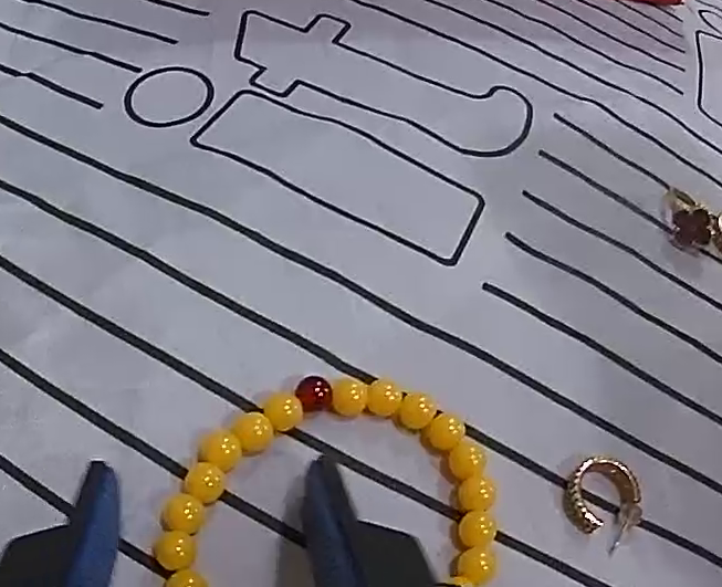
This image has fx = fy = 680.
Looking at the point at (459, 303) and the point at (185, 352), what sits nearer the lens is the point at (185, 352).
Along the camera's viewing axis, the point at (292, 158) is 17.7 cm out.
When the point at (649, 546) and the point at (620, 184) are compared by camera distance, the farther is the point at (620, 184).
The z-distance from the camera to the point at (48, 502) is 11.6 cm.
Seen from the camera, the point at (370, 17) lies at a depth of 22.1 cm.
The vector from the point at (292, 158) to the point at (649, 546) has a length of 13.0 cm.
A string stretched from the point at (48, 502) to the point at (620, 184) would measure 17.8 cm.
